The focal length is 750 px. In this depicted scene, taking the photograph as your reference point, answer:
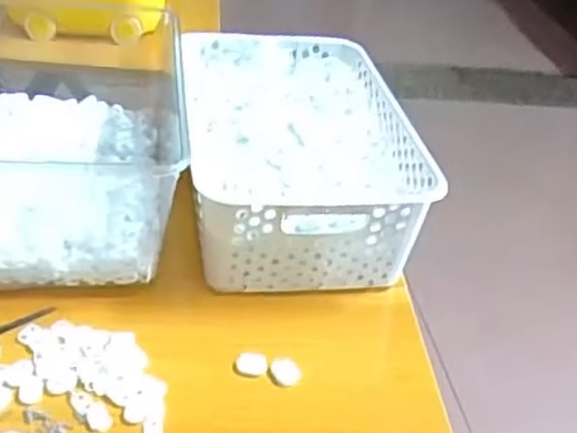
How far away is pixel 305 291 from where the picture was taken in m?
0.66

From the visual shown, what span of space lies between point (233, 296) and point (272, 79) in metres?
0.26

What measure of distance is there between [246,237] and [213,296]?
73 millimetres

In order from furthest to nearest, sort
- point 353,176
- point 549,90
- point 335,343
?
point 549,90 → point 353,176 → point 335,343

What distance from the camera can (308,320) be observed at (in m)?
0.62

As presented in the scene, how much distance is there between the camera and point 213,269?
0.62 metres

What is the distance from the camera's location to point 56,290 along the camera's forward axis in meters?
0.61

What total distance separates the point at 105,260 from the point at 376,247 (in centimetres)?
22.2

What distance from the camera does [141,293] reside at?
0.62 meters

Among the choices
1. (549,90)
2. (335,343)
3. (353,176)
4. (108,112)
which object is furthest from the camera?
(549,90)

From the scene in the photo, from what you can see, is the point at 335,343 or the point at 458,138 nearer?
the point at 335,343

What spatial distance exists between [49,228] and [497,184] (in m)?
1.90

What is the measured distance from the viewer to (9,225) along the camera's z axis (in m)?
0.60

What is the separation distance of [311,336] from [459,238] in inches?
70.18

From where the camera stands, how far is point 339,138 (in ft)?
2.29

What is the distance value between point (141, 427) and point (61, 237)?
17.2 centimetres

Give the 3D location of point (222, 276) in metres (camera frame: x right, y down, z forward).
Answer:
(-0.056, 0.050, 0.622)

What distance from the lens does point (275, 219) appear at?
1.920ft

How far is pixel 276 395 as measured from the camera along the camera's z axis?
0.56 meters

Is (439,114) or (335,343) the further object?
(439,114)

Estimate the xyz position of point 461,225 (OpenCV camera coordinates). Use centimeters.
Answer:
(53.0, 2.9, 231.5)

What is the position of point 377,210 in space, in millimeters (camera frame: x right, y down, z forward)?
(71, -5, 601)

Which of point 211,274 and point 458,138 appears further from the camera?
point 458,138
